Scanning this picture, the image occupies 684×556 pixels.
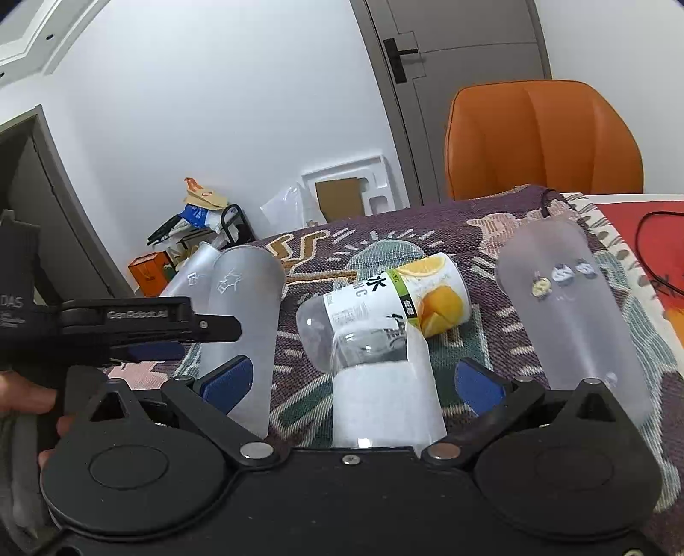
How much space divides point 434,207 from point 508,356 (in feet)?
0.93

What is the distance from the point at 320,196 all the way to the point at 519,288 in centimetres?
157.7

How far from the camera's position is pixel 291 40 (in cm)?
123.6

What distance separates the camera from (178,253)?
201.4cm

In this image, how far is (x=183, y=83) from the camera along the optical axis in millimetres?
1391

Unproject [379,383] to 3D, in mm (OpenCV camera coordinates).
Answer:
(15, 53, 163)

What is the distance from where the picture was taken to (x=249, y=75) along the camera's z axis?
136.4cm

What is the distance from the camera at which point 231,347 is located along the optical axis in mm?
240

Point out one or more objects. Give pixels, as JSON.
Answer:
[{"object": "clear plastic bottle", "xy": [375, 325]}]

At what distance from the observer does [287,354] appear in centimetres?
29.5

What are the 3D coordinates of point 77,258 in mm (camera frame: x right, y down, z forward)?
(-2443, -217, 2064)

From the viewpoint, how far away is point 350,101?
4.628ft

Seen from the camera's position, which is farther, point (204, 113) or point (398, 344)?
point (204, 113)

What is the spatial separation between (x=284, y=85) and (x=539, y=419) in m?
1.73

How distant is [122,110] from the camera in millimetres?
1486

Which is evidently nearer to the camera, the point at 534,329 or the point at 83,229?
the point at 534,329

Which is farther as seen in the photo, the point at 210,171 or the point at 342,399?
the point at 210,171

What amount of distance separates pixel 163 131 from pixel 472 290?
2065 mm
